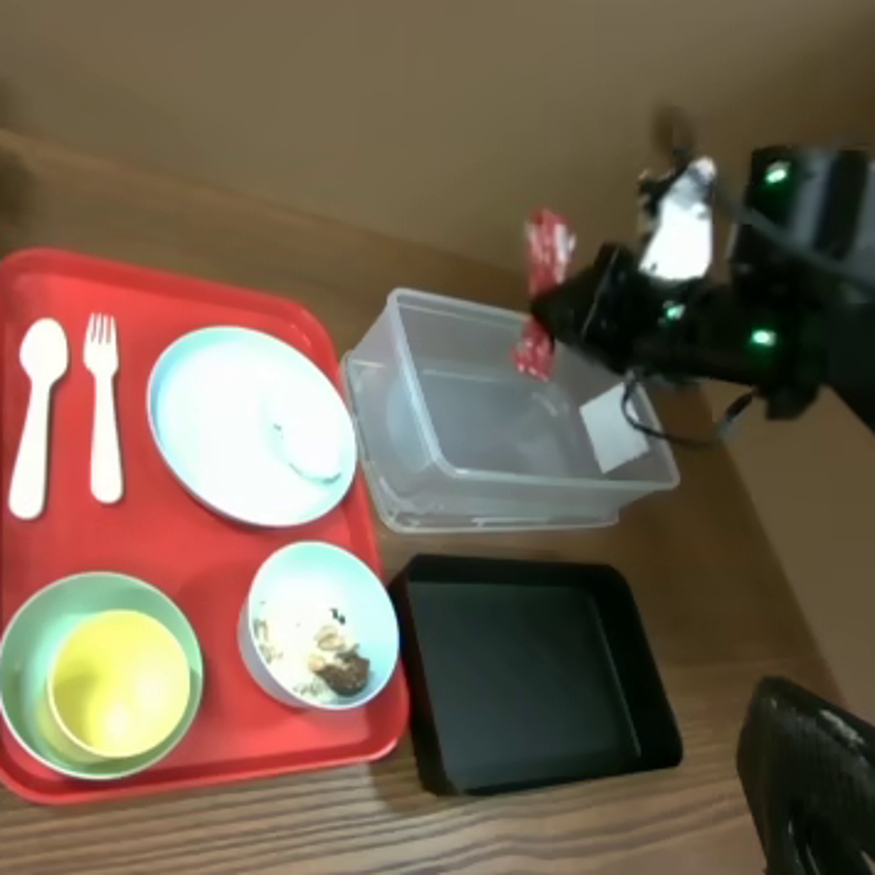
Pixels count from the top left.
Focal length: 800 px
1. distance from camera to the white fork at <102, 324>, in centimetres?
approx. 62.5 cm
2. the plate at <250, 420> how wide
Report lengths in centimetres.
approx. 18.2 cm
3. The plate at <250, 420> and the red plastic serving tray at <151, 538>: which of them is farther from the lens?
the plate
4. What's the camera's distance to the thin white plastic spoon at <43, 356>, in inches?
approx. 22.9 in
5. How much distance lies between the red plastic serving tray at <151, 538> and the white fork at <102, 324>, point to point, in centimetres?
approx. 17.9 cm
